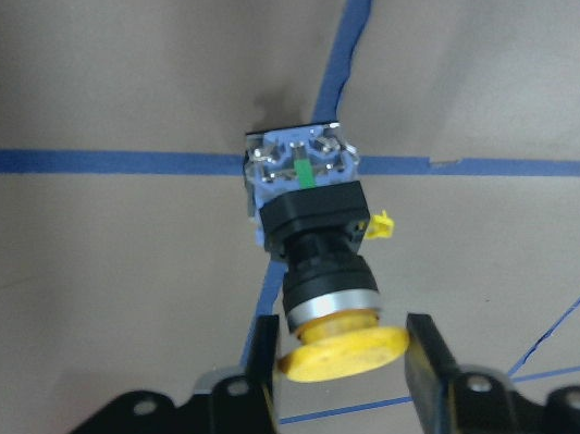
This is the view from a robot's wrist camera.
Figure out whether point x=335, y=168 or point x=214, y=305 is nearer the camera.
point x=335, y=168
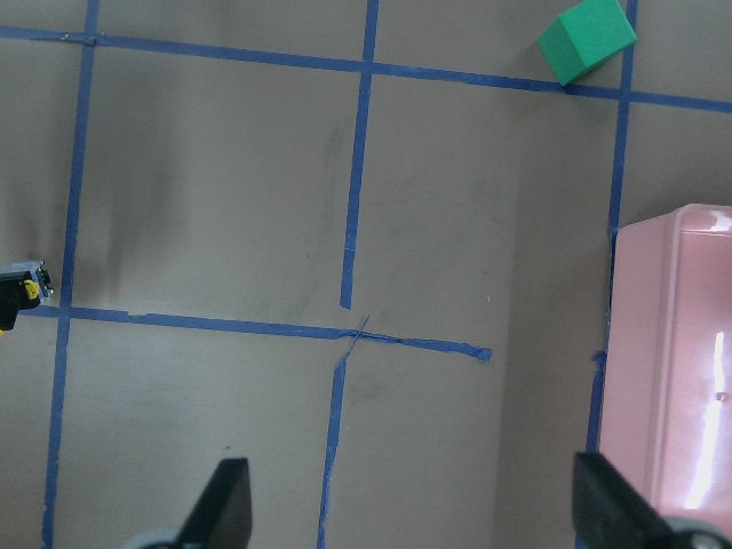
Figure out whether point x=601, y=519 or point x=479, y=167 is nearer the camera.
point x=601, y=519
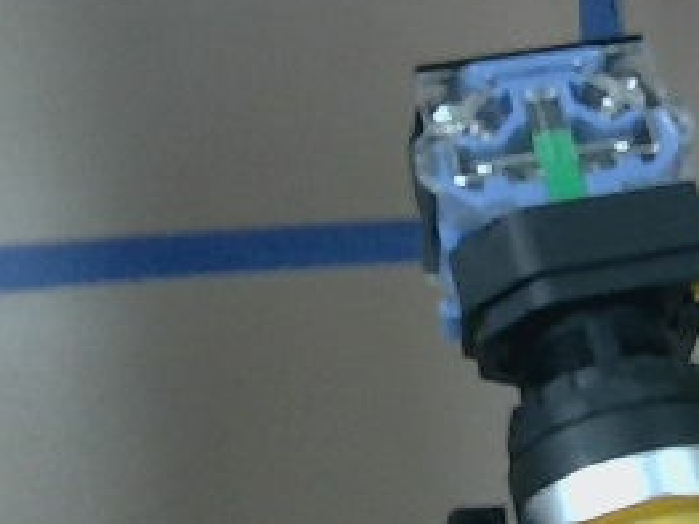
Figure out whether point x=612, y=472 or point x=652, y=107 is nearer the camera.
point x=612, y=472
